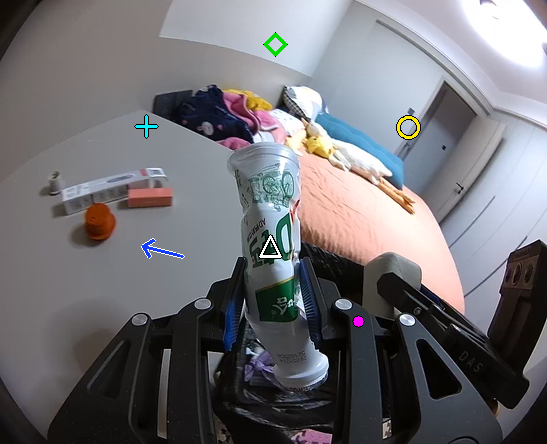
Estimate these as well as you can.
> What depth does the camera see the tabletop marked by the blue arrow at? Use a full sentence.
Measured from the camera, the tabletop marked by the blue arrow is 21.5cm away.
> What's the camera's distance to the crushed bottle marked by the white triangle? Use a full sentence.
The distance between the lens and the crushed bottle marked by the white triangle is 8.4cm.
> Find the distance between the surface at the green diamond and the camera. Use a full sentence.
Measured from the camera, the surface at the green diamond is 90.3cm away.
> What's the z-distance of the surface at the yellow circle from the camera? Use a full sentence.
The z-distance from the camera to the surface at the yellow circle is 230.7cm.
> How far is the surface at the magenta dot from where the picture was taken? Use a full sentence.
The distance between the lens and the surface at the magenta dot is 6.6cm.
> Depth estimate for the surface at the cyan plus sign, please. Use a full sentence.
The camera is separated from the surface at the cyan plus sign by 39.5cm.
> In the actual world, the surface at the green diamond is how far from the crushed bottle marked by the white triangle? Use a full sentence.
In the real scene, the surface at the green diamond and the crushed bottle marked by the white triangle are separated by 129.4cm, point to point.
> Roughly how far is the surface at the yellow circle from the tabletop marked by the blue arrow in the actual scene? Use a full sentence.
The real-world distance between the surface at the yellow circle and the tabletop marked by the blue arrow is approximately 318.8cm.
